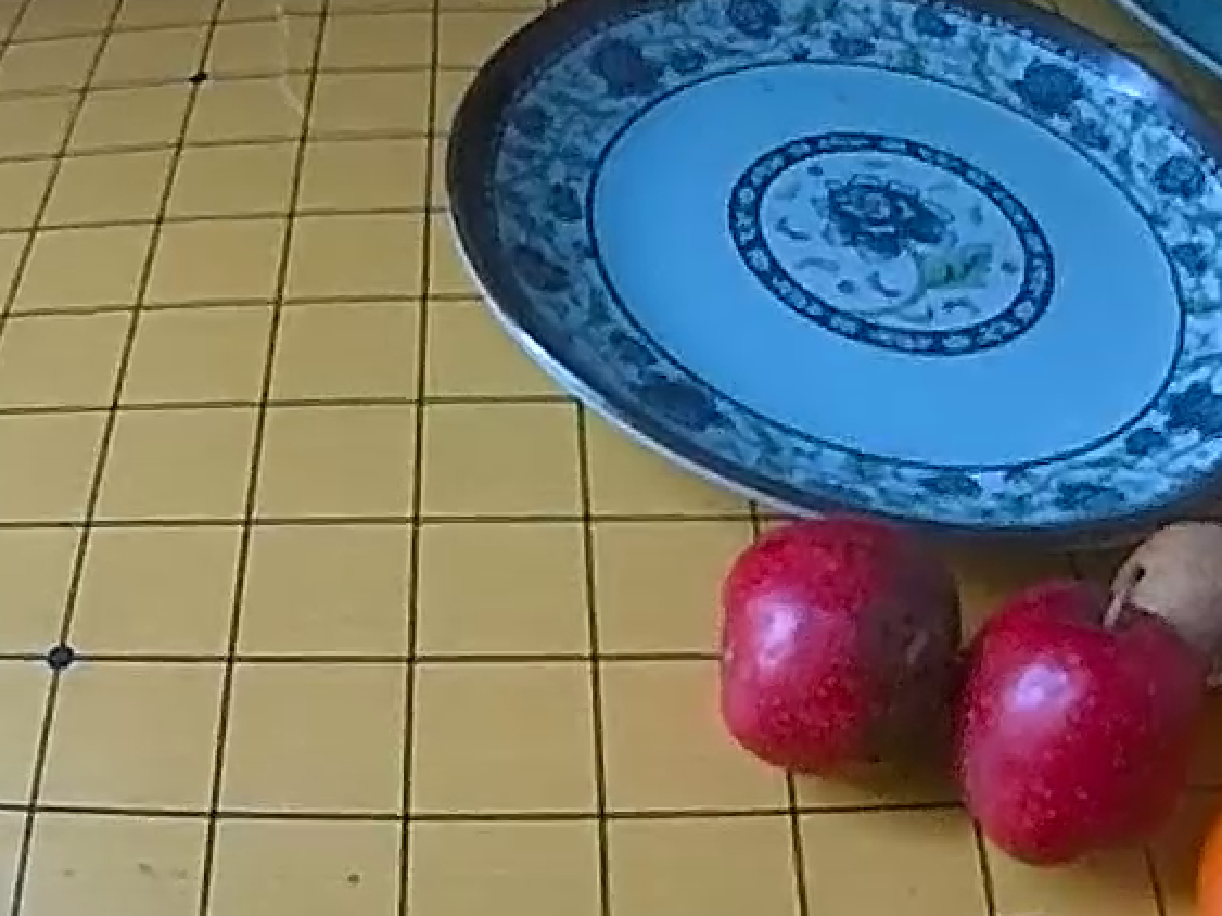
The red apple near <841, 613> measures 1.0 inches across.
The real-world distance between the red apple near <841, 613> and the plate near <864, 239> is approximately 3.8 inches.
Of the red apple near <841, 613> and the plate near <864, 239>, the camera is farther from the plate.
